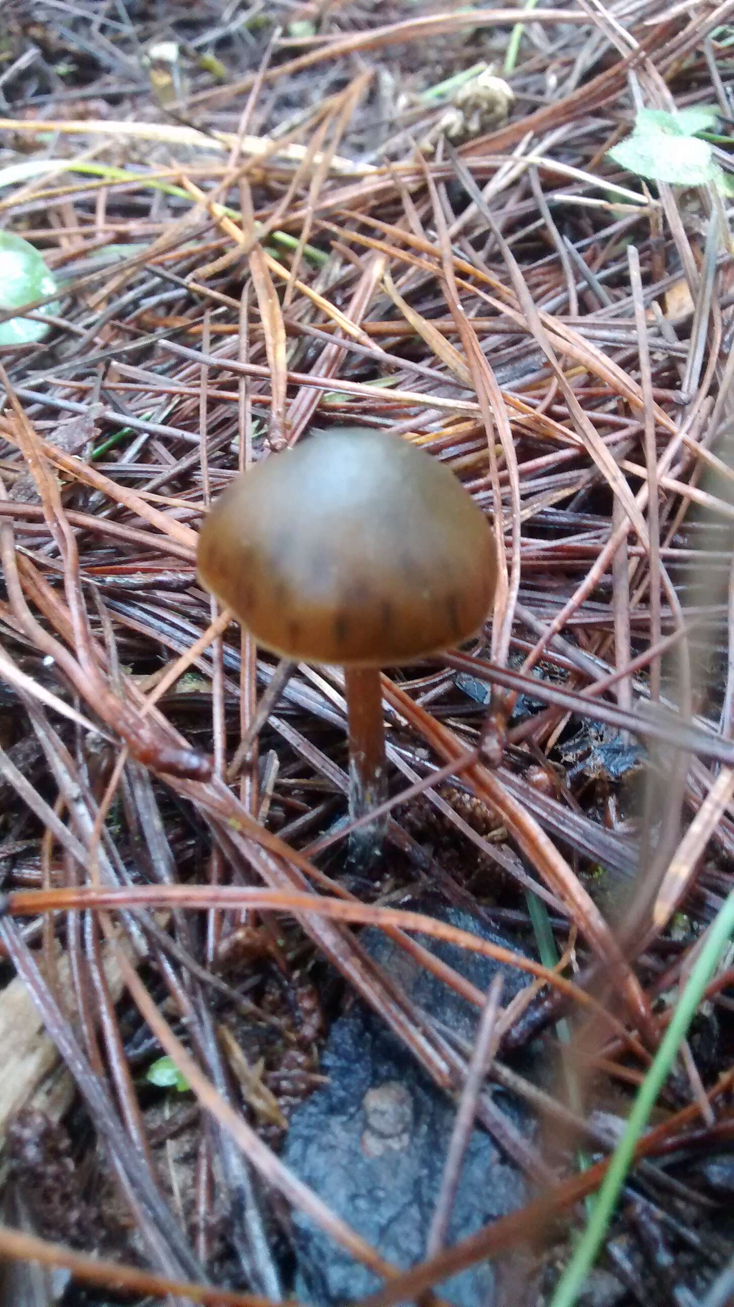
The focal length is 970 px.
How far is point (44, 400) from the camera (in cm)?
12.1
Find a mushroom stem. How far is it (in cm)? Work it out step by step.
Location: (365, 758)
Endpoints: (362, 667), (367, 863)
Span in the image = √((367 − 362)² + (863 − 667)²) = 196 px
Actual span ≈ 1.7 cm
Distance from the camera = focal length × actual span / span in the image = 970 × 1.7 / 196 = 8.4 cm
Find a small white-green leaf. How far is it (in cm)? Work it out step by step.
Location: (666, 158)
Endpoints: (611, 149), (715, 166)
Span in the image = √((715 − 611)² + (166 − 149)²) = 105 px
Actual span ≈ 1.3 cm
Distance from the camera = focal length × actual span / span in the image = 970 × 1.3 / 105 = 12.0 cm
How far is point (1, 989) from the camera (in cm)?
8.2
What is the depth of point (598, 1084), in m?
0.076
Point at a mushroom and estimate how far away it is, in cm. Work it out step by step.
Location: (350, 573)
Endpoints: (323, 435), (378, 847)
Span in the image = √((378 − 323)² + (847 − 435)²) = 416 px
Actual span ≈ 2.9 cm
Distance from the camera = focal length × actual span / span in the image = 970 × 2.9 / 416 = 6.8 cm
